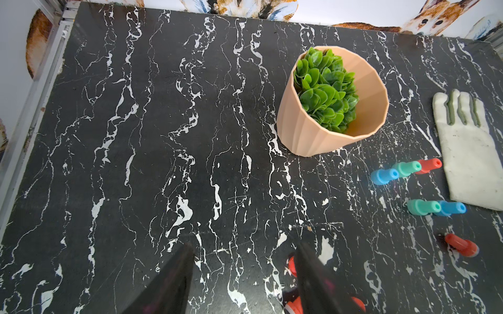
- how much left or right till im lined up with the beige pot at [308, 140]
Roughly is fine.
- 9 cm to the right
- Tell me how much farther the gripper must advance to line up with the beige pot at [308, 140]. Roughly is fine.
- approx. 16 cm
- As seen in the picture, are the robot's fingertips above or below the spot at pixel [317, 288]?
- above
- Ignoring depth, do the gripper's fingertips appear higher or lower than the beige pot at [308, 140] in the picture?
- lower
